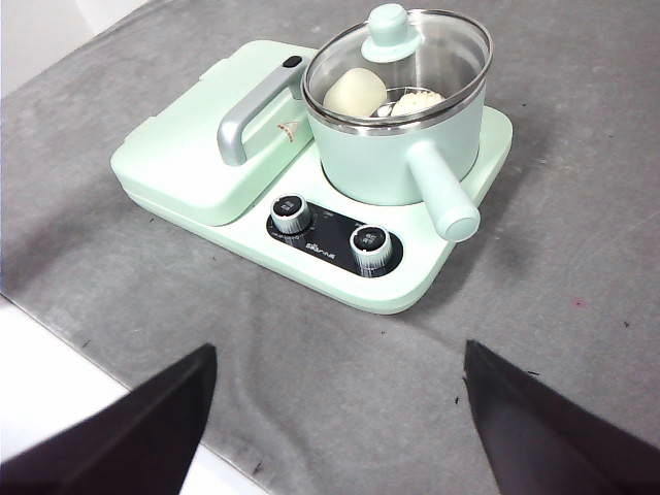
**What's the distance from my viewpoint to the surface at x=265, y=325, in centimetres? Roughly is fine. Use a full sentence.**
The surface at x=265, y=325 is at a depth of 43 cm.

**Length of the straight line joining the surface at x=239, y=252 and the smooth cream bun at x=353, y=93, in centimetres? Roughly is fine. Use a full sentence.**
As the crow flies, the surface at x=239, y=252 to the smooth cream bun at x=353, y=93 is 18 cm.

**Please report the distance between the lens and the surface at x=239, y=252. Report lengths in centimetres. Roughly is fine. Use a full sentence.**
The surface at x=239, y=252 is at a depth of 44 cm.

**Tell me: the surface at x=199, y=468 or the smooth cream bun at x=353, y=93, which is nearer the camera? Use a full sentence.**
Between the smooth cream bun at x=353, y=93 and the surface at x=199, y=468, the nearer to the camera turns out to be the surface at x=199, y=468.

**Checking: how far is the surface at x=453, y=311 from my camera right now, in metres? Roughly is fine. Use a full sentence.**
From the lens, the surface at x=453, y=311 is about 0.40 m away.

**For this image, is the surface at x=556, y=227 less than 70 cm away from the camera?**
Yep.

